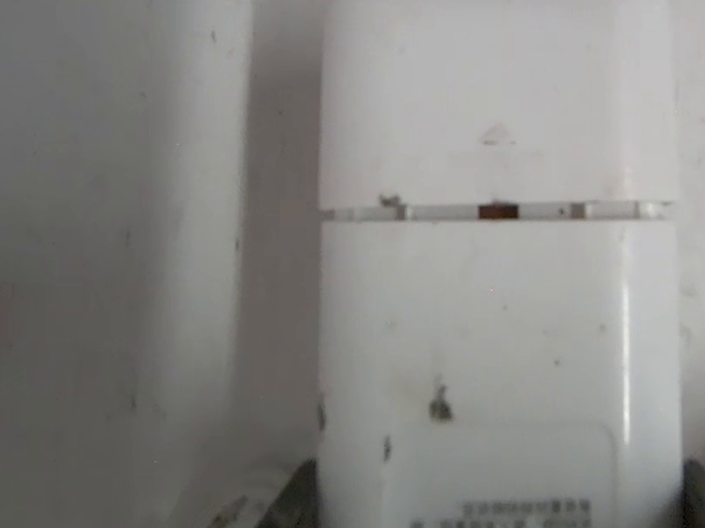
| depth order the spot at [400, 307] vs the spot at [241, 154] - farther | the spot at [241, 154] |
| sensor-to-remote @ [498, 185] distance | 3.3 in |
| the spot at [435, 397] depth estimate | 3.4 in |
| deeper object, the spot at [226, 131] vs the spot at [458, 471] | the spot at [226, 131] |
| depth of the spot at [556, 204] | 3.2 in |
